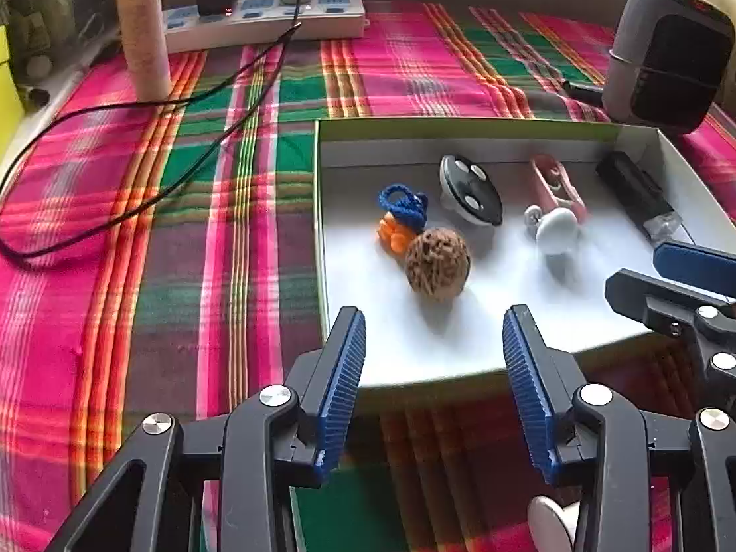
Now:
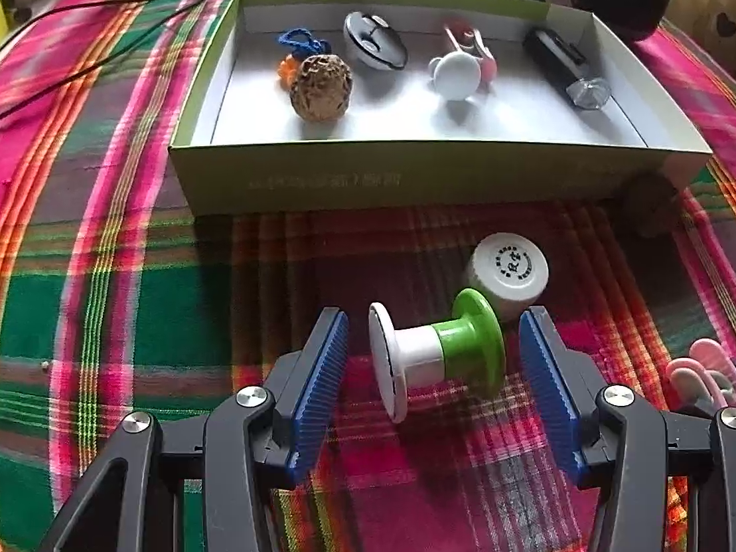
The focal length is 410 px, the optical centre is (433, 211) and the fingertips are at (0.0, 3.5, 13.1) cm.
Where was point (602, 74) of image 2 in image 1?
[668, 195]
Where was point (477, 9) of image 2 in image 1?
[556, 137]
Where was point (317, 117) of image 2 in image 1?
[440, 300]
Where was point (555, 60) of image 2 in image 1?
[632, 192]
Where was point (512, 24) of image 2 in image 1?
[586, 148]
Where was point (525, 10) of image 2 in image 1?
[598, 133]
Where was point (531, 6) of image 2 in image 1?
[604, 129]
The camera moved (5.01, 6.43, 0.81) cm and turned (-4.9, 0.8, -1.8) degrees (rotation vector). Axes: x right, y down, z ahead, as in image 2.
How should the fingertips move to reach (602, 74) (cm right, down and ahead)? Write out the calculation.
Same point in image 1: (668, 195)
Lens distortion: too large to triangulate
Depth: about 25.7 cm
Right of the camera: about 11.8 cm
Down from the camera: about -9.5 cm
Offset = (right, down, depth) - fingertips = (11.8, -9.5, 25.7) - (0.0, 3.5, 13.1) = (11.8, -13.0, 12.6) cm
Between the fingers? no
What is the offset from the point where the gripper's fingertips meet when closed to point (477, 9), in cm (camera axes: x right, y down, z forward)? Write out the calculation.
Same point in image 1: (556, 137)
Lens distortion: too large to triangulate
Depth: about 24.3 cm
Right of the camera: about 2.9 cm
Down from the camera: about -13.2 cm
Offset = (right, down, depth) - fingertips = (2.9, -13.2, 24.3) - (0.0, 3.5, 13.1) = (2.9, -16.7, 11.2) cm
Between the fingers? no
